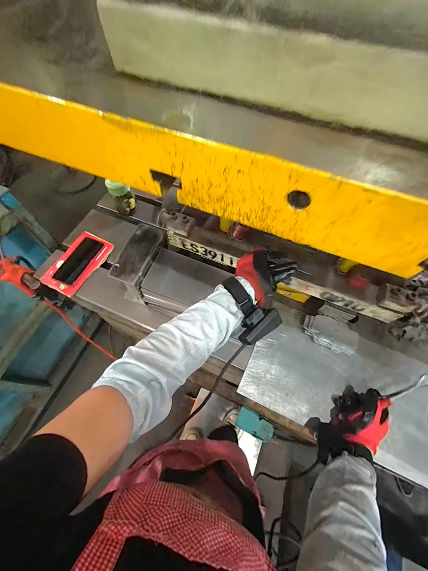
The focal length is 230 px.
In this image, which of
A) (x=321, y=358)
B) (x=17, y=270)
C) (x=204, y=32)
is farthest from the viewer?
(x=17, y=270)

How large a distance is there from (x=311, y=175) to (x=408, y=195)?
7.5 cm

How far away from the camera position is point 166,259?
582 mm

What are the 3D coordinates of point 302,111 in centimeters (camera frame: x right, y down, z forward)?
(8.4, -16.5, 22.3)

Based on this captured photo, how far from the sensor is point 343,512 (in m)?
0.328

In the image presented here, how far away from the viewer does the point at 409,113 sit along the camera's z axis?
0.639 feet

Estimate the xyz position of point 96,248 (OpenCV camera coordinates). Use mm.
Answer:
(-368, -117, 733)

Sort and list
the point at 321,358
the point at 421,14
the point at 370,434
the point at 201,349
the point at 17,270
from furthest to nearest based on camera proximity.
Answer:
the point at 17,270
the point at 321,358
the point at 370,434
the point at 201,349
the point at 421,14

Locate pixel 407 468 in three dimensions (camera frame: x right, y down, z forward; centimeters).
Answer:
(40.7, 38.6, 49.4)

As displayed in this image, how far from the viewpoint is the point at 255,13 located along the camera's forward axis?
193mm

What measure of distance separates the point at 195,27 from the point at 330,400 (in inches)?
26.41

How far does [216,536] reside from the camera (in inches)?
8.08

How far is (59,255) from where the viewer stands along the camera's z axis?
0.733 m

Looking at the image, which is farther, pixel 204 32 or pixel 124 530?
pixel 204 32

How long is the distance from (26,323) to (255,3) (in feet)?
4.269

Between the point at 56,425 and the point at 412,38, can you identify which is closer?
the point at 412,38

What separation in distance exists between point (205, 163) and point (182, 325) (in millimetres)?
208

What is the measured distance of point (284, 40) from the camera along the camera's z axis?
0.191 metres

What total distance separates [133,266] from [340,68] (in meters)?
0.488

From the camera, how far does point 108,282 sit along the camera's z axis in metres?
0.664

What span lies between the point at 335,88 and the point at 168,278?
0.476 meters

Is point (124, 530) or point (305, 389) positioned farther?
point (305, 389)

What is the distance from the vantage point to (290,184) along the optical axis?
21.4 centimetres
